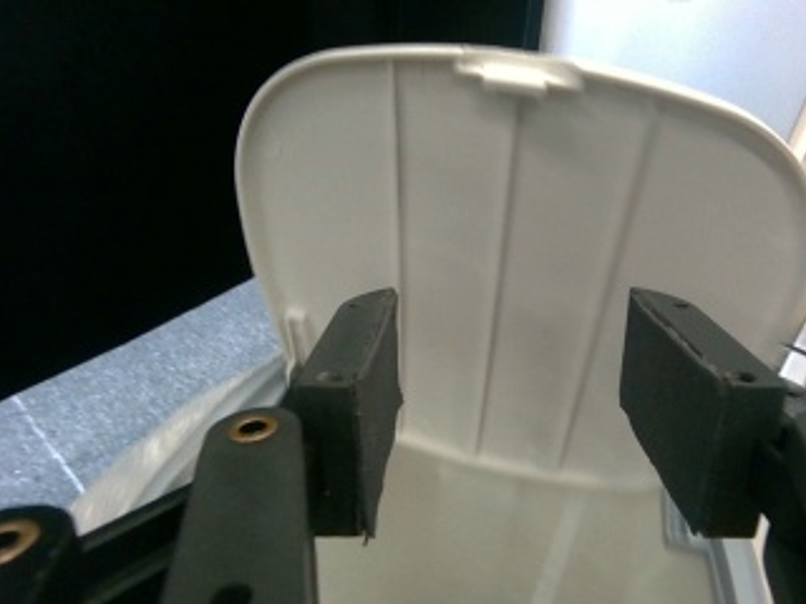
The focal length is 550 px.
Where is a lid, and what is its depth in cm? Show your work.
Position in the image: (499, 182)
Endpoints: (241, 206), (799, 318)
Apparent size = √((799 - 241)² + (318 - 206)²) = 569 px
True size ≈ 16.7 cm
Distance = focal length · true size / apparent size = 550 · 16.7 / 569 = 16.1 cm
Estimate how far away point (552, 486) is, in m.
0.243
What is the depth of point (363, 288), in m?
0.188
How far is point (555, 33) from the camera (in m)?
1.580
